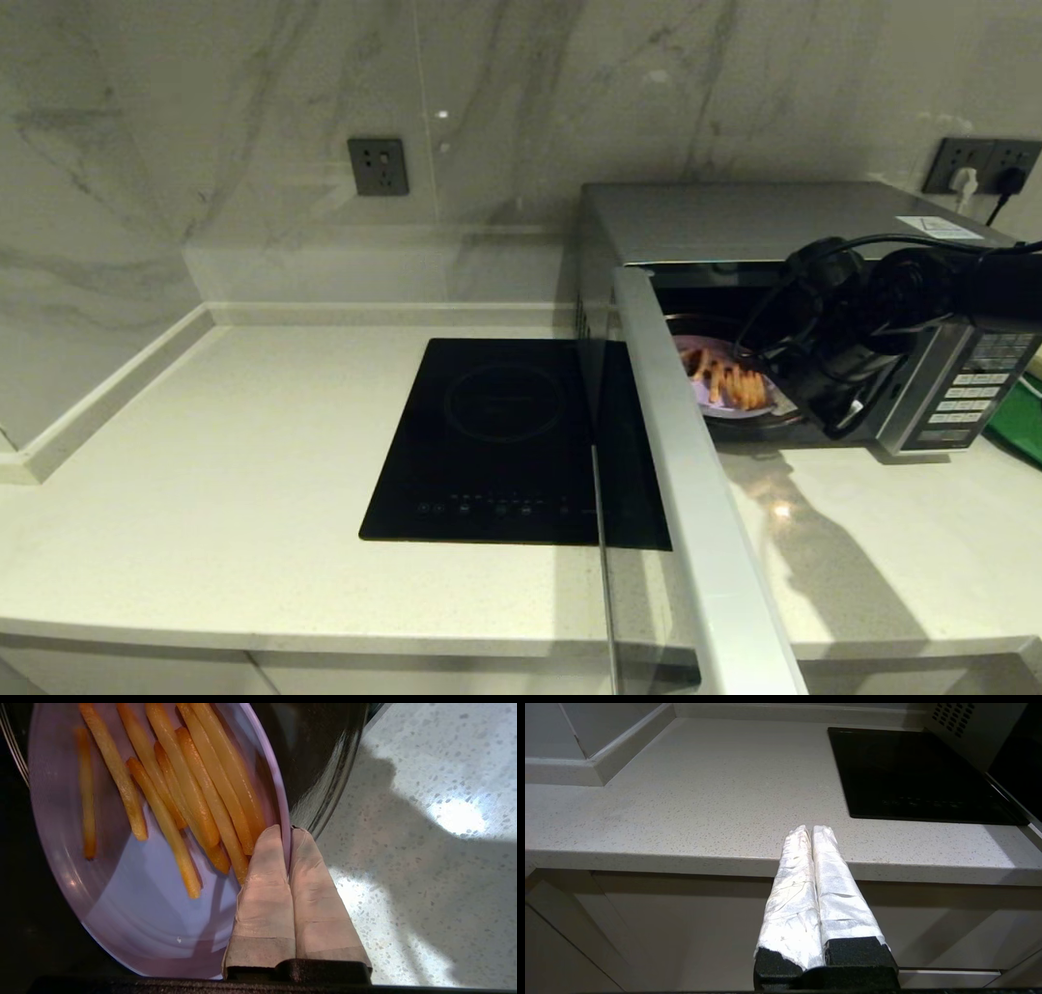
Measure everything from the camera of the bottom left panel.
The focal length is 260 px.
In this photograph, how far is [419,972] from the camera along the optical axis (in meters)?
0.21

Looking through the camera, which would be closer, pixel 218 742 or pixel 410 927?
pixel 218 742

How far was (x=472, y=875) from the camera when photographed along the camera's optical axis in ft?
0.58

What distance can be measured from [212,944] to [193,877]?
49 mm

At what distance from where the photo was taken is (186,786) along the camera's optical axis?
0.15 metres

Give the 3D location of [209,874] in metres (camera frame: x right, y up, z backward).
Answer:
(-0.034, -0.017, -0.179)

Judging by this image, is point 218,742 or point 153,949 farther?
point 153,949

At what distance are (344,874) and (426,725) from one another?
115 mm

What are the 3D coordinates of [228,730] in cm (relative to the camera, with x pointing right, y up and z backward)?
(-1.7, 6.6, -14.3)

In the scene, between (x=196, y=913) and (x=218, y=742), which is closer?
(x=218, y=742)

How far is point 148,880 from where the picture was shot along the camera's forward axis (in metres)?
0.20

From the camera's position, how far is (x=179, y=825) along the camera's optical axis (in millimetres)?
173

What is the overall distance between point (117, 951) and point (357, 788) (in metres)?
0.21

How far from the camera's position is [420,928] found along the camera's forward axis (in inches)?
7.94

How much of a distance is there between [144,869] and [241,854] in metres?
0.10

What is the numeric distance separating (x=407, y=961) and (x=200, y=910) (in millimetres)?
176

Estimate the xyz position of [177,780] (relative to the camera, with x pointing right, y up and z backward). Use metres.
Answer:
(-0.051, 0.042, -0.161)

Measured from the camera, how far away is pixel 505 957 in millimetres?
185

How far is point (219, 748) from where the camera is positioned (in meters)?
0.14

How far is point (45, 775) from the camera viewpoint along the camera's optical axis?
17.9cm

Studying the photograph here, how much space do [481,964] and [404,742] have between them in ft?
0.57
